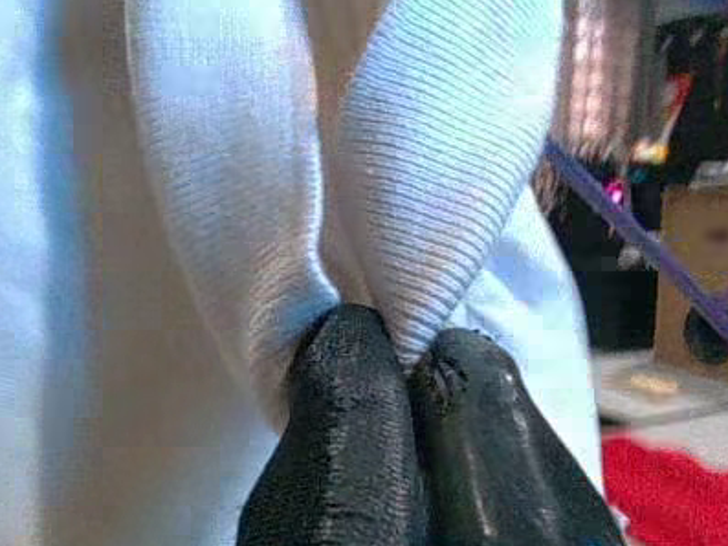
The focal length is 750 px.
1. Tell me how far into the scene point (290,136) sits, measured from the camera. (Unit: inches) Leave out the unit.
3.7
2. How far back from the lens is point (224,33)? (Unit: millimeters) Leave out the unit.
101
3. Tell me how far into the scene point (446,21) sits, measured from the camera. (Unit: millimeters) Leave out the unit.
87
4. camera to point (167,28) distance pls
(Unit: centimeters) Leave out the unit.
10.1
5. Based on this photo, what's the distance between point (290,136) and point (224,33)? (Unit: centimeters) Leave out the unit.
2.0
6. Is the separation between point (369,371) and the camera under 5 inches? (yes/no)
Yes
